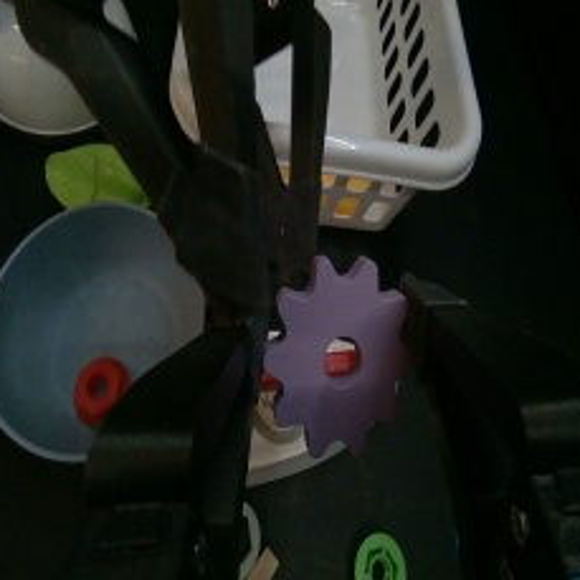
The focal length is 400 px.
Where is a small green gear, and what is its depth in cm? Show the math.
Location: (373, 555)
Edges: (355, 555), (403, 555)
Size in the image = 403 - 355 = 48 px
Physical size ~ 3.1 cm
Distance from the camera = focal length * physical size / size in the image = 400 * 3.1 / 48 = 25.8 cm
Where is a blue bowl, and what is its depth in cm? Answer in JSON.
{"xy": [92, 312], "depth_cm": 27.0}
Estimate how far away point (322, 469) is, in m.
0.270
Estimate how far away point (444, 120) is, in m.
0.287
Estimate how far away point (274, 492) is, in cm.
25.8
